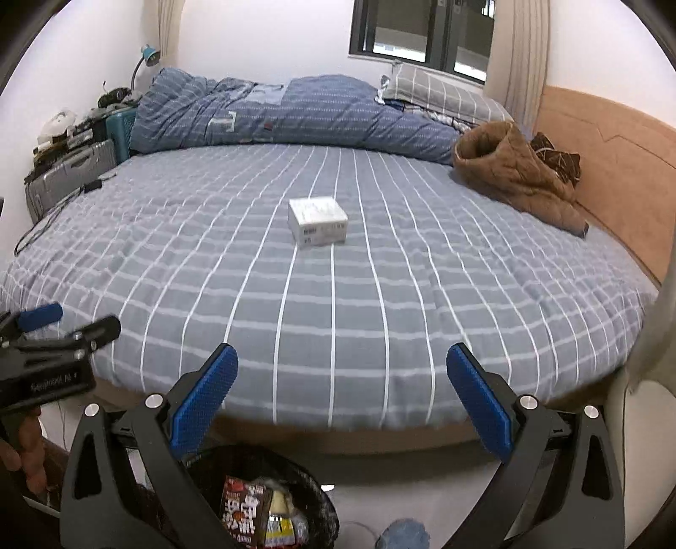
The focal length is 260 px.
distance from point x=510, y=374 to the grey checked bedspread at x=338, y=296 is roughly 20.3 cm
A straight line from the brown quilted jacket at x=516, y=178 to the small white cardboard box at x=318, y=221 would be 58.9 cm long.
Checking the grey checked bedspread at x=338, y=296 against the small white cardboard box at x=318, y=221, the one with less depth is the grey checked bedspread.
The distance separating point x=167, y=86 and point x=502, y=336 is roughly 129.0 cm.
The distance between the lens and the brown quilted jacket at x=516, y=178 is 56.2 cm.
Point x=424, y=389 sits 21.2 cm from the camera.
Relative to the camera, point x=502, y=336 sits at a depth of 24.4 cm.
